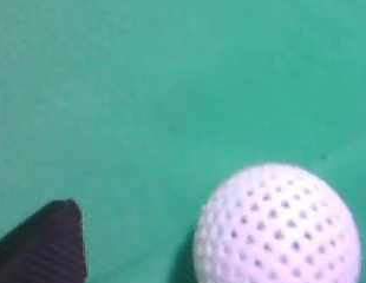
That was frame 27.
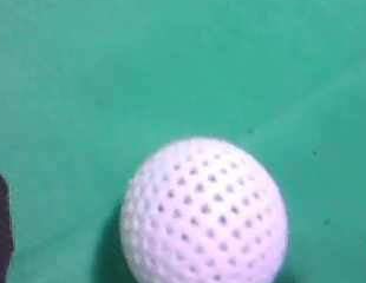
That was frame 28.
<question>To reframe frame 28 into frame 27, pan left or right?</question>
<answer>left</answer>
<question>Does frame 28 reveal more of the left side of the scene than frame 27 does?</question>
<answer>no</answer>
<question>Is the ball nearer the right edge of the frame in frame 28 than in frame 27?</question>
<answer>no</answer>
